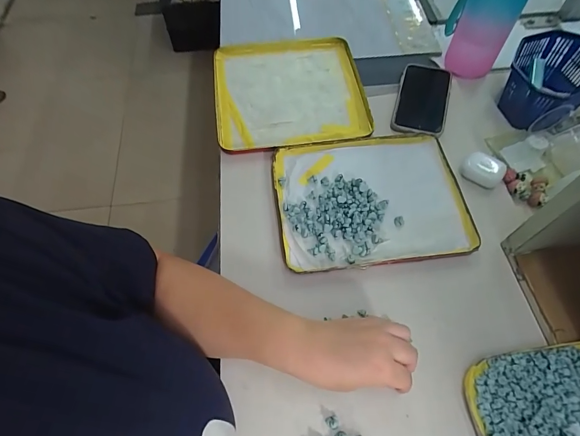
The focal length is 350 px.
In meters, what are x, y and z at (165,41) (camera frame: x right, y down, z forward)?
(-0.855, -1.197, 2.450)

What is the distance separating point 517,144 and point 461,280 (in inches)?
9.96

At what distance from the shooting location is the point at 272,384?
0.374 meters

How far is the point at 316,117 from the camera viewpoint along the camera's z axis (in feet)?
1.925

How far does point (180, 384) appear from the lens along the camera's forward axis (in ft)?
0.870

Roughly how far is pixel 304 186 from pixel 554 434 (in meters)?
0.383

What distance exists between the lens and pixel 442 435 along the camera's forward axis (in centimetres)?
35.1

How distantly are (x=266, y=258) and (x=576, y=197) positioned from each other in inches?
12.73

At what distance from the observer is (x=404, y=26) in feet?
2.456

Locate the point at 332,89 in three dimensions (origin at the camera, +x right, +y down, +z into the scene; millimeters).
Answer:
(72, -219, 621)

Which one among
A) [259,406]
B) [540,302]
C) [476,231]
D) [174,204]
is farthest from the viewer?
[174,204]

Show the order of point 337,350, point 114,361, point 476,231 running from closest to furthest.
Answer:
point 114,361, point 337,350, point 476,231

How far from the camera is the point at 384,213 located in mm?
480

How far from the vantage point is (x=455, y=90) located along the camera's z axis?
632mm

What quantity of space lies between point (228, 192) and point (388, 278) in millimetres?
253

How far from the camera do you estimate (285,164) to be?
1.722 feet

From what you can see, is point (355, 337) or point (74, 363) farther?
point (355, 337)

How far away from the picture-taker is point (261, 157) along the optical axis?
0.541 meters

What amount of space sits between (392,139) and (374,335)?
32.3cm

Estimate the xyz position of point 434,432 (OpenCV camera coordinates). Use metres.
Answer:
(0.146, 0.218, 0.353)

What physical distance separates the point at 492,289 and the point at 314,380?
254 millimetres

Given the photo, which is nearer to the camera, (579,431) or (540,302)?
(579,431)

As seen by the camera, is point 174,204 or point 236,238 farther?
point 174,204
